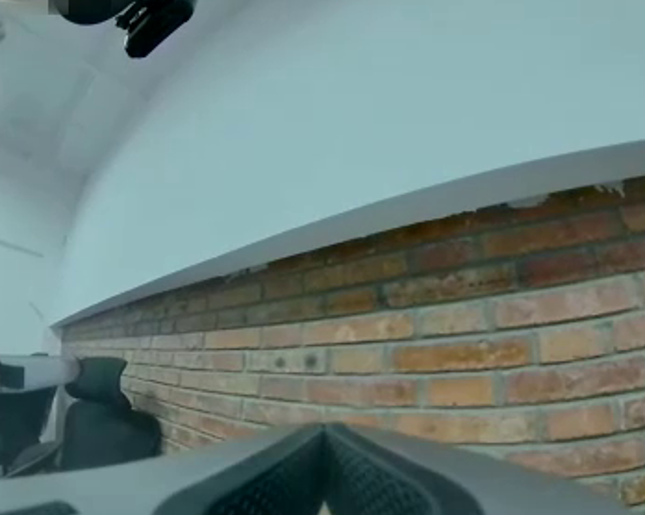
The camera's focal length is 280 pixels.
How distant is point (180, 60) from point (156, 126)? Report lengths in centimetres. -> 98.7 cm.
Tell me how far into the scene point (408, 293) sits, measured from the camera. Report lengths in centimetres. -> 49.3 cm.
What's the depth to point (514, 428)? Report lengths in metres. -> 0.327 m.
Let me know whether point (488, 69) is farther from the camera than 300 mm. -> Yes.
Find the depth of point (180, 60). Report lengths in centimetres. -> 184.4 cm.
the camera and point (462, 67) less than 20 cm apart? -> No.
